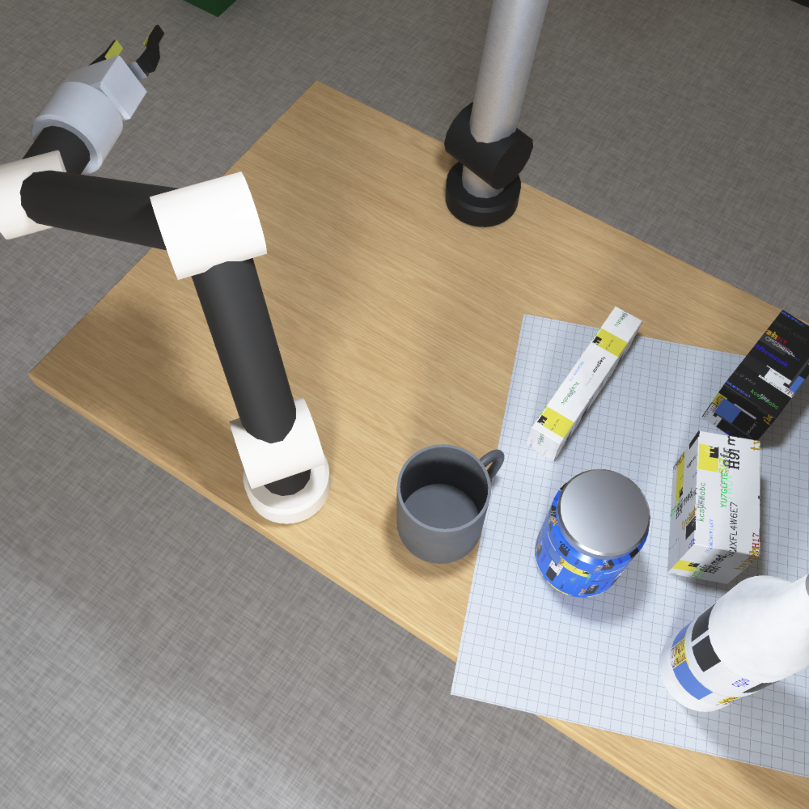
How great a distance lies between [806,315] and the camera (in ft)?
6.00

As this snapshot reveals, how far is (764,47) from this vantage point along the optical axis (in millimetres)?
2190

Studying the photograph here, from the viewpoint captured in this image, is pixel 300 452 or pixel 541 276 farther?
pixel 541 276

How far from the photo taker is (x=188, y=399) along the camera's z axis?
3.208 ft

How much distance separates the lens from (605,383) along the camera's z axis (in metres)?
0.99

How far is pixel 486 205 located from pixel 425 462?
361 millimetres

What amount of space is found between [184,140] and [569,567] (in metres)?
1.58

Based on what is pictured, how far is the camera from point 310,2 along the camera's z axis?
7.386 ft

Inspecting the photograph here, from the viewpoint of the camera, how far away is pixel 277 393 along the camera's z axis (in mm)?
779

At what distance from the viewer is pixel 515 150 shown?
998mm

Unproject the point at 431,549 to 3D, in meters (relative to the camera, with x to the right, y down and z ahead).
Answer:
(0.026, 0.141, 0.858)

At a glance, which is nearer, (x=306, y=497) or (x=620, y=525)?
(x=620, y=525)

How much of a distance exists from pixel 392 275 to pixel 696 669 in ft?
1.81

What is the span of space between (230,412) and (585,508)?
0.41 meters

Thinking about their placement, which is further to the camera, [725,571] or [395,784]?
[395,784]

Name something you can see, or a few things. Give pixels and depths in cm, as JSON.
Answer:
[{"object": "box", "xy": [715, 508], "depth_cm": 82.6}]

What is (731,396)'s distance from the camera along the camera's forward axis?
2.985 ft

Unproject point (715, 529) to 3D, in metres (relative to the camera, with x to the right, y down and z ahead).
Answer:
(0.287, 0.115, 0.816)
